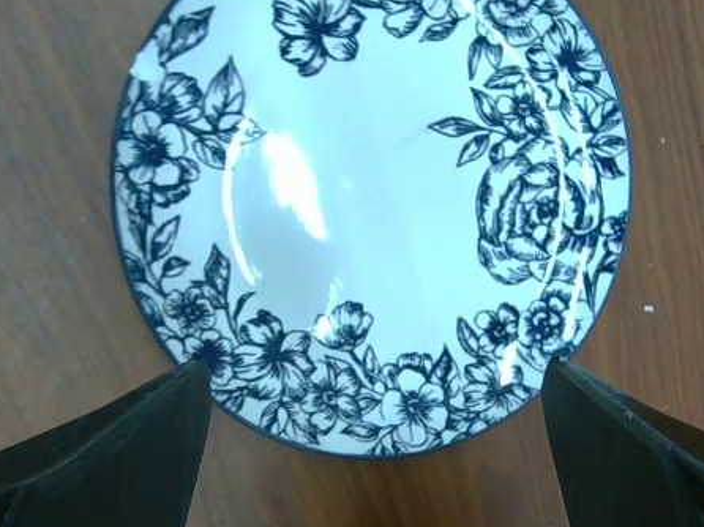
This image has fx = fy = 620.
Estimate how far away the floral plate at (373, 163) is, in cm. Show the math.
Physical size ≈ 21.4 cm
Edges: (114, 183), (629, 183)
Size in the image = 629 - 114 = 515 px
Depth = focal length × physical size / size in the image = 620 × 21.4 / 515 = 25.8 cm
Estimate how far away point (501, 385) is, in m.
0.280
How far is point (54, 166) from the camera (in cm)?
22.9
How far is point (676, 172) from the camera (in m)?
0.315
